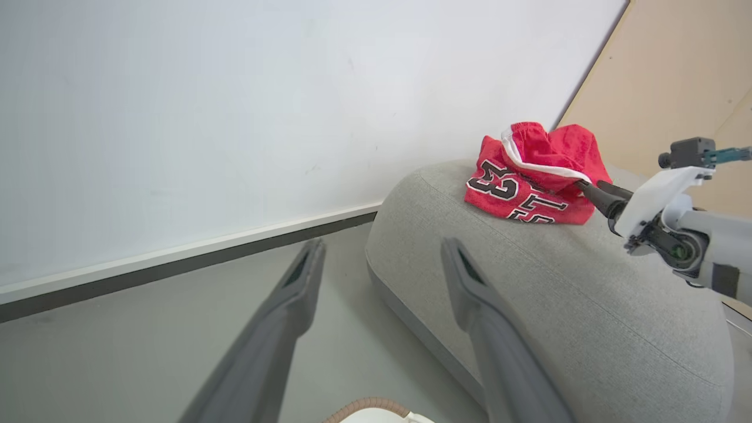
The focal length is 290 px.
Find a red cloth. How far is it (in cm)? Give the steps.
Position in the image: (523, 191)
Opposite edges: (536, 222), (542, 126)
Span in the image = √((542 − 536)² + (222 − 126)²) = 96 px
Actual span ≈ 14.6 cm
Distance from the camera = focal length × actual span ÷ span in the image = 290 × 14.6 ÷ 96 = 44.1 cm
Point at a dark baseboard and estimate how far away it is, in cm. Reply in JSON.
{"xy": [163, 269], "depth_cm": 55.2}
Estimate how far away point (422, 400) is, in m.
0.524
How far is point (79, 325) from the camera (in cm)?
45.1
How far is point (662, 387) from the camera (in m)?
0.310
